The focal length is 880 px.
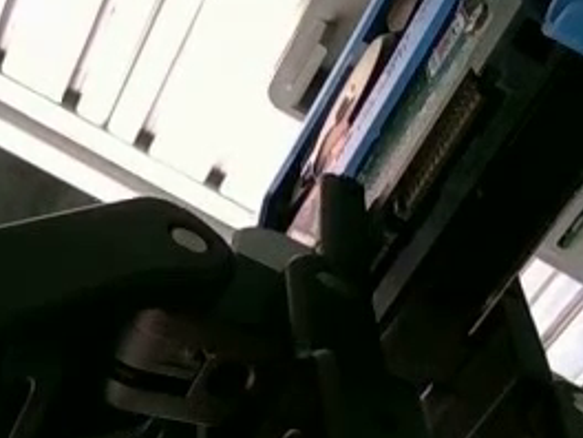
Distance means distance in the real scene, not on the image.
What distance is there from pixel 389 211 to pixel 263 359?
0.040 metres

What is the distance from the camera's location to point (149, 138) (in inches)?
17.87

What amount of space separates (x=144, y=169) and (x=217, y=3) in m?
0.092

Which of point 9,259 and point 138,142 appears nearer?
point 9,259

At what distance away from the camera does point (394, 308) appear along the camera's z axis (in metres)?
0.133

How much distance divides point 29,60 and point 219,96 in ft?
0.305

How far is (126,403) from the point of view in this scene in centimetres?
10.7

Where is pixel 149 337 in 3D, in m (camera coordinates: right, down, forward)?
(-0.017, 0.014, 0.106)

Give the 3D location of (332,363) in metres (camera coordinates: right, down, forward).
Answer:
(0.005, 0.017, 0.099)

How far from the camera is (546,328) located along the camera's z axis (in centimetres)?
46.7

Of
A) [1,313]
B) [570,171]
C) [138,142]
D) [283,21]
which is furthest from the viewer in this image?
[138,142]

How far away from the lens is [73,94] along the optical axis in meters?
0.449

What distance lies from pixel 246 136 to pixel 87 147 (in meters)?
0.082

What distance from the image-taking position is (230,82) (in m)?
0.435

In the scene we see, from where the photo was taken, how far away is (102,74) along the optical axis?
44.0 centimetres

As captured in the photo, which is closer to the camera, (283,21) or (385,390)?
(385,390)

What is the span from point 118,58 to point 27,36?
4.4 centimetres

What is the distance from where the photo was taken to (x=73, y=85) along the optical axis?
44.6 centimetres

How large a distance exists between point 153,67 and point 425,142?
31.0cm

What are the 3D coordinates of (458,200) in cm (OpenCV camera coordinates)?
(2.5, -0.3, 12.9)

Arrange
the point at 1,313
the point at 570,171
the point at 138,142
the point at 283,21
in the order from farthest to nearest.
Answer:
the point at 138,142 → the point at 283,21 → the point at 570,171 → the point at 1,313

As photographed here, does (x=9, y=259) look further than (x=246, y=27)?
No

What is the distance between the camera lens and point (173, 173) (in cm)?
45.6
